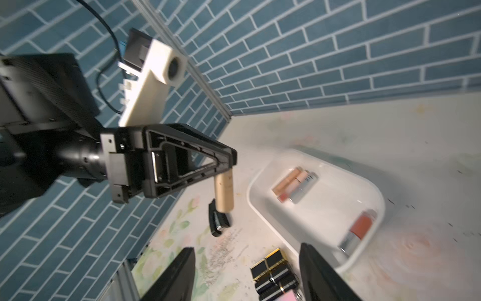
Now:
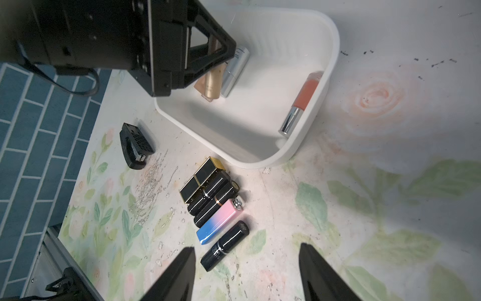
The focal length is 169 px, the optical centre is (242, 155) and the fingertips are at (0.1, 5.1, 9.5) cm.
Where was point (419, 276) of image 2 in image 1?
out of view
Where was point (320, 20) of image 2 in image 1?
[370, 187]
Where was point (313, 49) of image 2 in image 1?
[366, 197]
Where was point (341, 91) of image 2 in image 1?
[390, 230]
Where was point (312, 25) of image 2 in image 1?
[366, 184]
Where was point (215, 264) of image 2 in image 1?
out of view
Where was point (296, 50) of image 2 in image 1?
[353, 192]
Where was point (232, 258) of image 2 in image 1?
out of view
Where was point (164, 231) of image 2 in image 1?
[227, 299]
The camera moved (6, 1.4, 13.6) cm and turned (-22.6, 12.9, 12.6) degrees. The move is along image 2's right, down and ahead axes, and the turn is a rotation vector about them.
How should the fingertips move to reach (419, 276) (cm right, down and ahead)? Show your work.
In image 1: out of view, so can't triangulate
Depth ≈ 14.6 cm
Right of the camera ≈ 15.3 cm
Down from the camera ≈ 9.7 cm
From the fingertips = (right, down, depth) − fingertips = (15.3, 9.7, 14.6) − (0.1, 5.1, 9.5) = (15.2, 4.6, 5.1) cm
Between the fingers? no
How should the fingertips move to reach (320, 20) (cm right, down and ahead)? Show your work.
In image 1: (370, 187)
Lens distortion: small, but non-square pixels can throw off triangulation
Depth ≈ 17.2 cm
Right of the camera ≈ 7.9 cm
Down from the camera ≈ -12.8 cm
From the fingertips = (right, down, depth) − fingertips = (7.9, -12.8, 17.2) − (0.1, 5.1, 9.5) = (7.8, -17.9, 7.7) cm
Between the fingers? no
